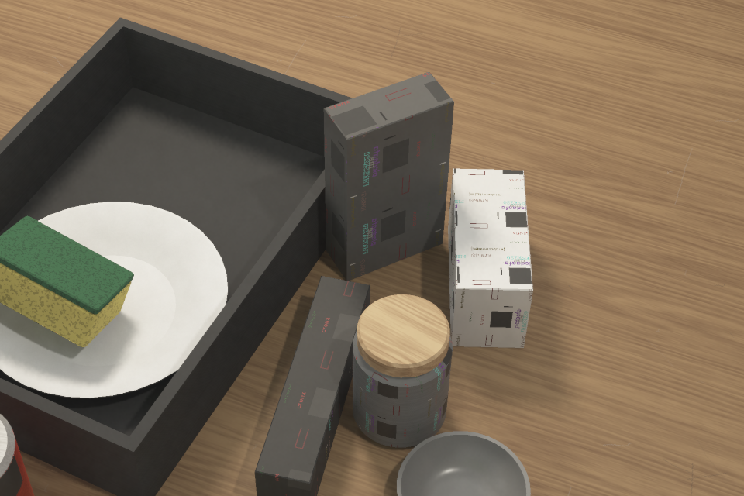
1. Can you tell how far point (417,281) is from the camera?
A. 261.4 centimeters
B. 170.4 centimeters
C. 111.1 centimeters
C
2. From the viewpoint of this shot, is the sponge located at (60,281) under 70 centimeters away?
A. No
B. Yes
A
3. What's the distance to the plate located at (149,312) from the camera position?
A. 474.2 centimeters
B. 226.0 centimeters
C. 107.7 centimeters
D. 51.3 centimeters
C
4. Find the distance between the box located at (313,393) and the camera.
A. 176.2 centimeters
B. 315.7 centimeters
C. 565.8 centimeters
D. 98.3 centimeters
D
